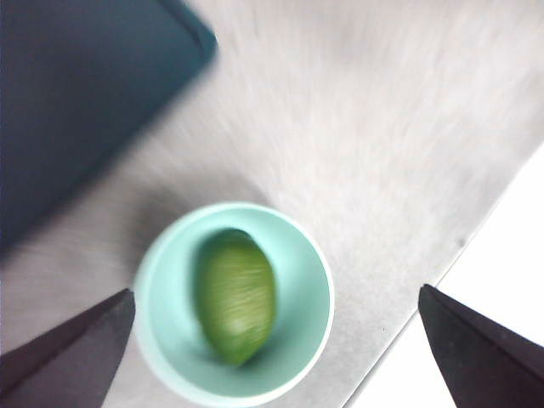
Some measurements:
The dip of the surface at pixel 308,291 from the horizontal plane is 59°.
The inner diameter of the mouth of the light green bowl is 11.2 centimetres.
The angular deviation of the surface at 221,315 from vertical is 70°.
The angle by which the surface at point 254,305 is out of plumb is 80°.
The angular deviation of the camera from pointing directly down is 13°.
